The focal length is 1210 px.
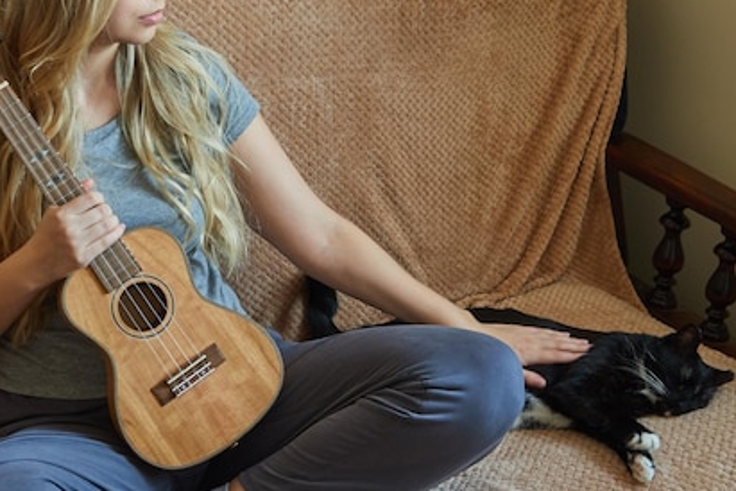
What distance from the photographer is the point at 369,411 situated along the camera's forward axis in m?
1.44

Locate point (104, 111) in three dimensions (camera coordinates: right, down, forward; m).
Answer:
(-0.34, -0.17, 1.53)

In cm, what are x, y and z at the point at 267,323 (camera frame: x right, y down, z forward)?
(-15, 12, 183)

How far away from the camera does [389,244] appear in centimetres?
190

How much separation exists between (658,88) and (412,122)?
54 centimetres

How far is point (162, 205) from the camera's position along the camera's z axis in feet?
5.03

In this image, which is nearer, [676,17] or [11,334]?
[11,334]

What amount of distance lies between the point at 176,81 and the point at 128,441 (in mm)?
461

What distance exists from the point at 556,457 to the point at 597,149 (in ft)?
1.93

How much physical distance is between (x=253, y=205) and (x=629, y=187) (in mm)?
928

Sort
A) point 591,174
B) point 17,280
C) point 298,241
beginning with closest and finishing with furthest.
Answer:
point 17,280 → point 298,241 → point 591,174

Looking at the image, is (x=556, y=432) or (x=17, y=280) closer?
(x=17, y=280)

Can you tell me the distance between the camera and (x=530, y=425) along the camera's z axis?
171 cm

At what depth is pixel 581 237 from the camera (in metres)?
2.09

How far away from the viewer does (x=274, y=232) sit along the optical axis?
1.69m

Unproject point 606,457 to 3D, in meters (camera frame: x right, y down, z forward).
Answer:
(0.31, 0.28, 1.62)

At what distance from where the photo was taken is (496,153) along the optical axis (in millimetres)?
1971

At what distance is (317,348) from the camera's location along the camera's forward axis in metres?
1.60

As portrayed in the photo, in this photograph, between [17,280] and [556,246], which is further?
[556,246]

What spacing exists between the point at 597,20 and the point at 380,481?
0.93m

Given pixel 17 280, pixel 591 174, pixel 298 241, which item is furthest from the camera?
pixel 591 174

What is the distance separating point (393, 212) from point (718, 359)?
1.75 feet

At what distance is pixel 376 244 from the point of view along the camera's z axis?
175 centimetres
